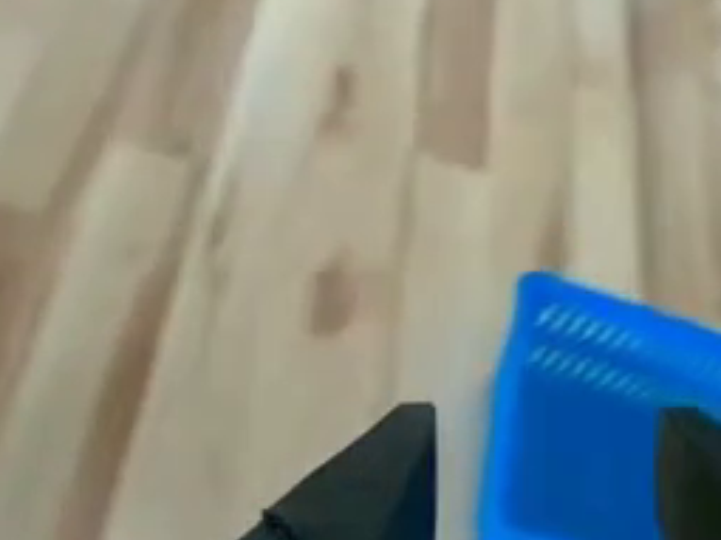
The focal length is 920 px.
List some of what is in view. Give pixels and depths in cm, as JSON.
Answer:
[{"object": "blue basket", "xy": [592, 450], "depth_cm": 39.7}]

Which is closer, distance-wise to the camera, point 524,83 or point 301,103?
point 301,103

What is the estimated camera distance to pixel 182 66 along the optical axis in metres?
0.460

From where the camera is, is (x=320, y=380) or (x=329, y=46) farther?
(x=329, y=46)

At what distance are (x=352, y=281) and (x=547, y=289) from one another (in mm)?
93

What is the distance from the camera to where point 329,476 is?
84mm

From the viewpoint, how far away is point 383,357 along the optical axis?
0.401 meters

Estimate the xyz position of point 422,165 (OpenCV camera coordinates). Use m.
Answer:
(0.033, -0.053, 0.468)

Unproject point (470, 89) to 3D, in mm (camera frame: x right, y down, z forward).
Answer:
(62, -100, 508)

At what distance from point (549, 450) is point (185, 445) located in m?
0.153

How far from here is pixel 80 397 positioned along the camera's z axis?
0.359 meters

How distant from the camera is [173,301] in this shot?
391mm

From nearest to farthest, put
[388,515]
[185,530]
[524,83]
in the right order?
[388,515]
[185,530]
[524,83]

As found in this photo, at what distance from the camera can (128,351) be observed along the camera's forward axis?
1.227 ft

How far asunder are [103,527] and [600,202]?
29.9 cm

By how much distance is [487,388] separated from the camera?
0.407m

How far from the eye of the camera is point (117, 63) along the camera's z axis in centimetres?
45.0

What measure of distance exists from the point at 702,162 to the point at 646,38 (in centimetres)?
10.2
